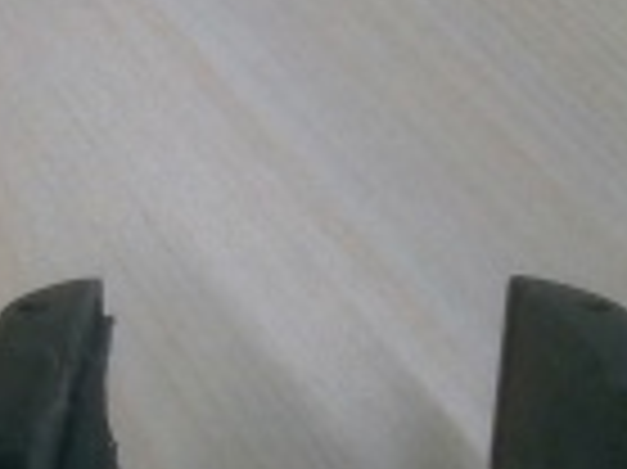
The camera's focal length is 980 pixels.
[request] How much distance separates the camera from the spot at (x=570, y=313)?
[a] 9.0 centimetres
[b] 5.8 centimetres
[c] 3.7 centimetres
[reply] [a] 9.0 centimetres
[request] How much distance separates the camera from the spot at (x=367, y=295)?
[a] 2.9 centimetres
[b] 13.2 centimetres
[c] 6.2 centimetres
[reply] [b] 13.2 centimetres
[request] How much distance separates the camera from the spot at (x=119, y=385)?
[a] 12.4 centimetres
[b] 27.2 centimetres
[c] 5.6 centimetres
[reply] [a] 12.4 centimetres
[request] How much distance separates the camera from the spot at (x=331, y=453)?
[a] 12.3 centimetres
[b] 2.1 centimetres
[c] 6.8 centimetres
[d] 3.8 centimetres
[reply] [a] 12.3 centimetres
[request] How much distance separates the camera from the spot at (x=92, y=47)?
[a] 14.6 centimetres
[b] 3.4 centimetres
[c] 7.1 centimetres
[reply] [a] 14.6 centimetres
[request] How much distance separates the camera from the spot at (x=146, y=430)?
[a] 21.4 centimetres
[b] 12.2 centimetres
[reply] [b] 12.2 centimetres
